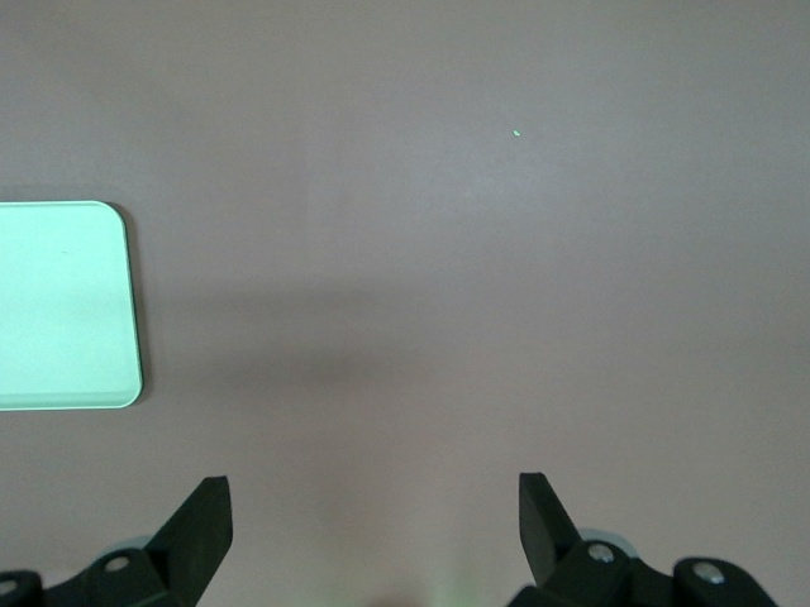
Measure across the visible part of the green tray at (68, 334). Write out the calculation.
Actual size ≈ 27.1 cm
Edge pixels: (70, 201), (70, 409)
Size in the image = 409 - 201 = 208 px
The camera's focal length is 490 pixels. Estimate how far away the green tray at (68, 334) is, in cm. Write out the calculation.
Distance = focal length · actual size / size in the image = 490 · 27.1 / 208 = 63.8 cm
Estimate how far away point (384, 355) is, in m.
0.634
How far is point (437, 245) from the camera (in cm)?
60.8
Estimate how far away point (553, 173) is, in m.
0.592
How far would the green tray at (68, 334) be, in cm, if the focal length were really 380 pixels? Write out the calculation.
Distance = focal length · actual size / size in the image = 380 · 27.1 / 208 = 49.5 cm
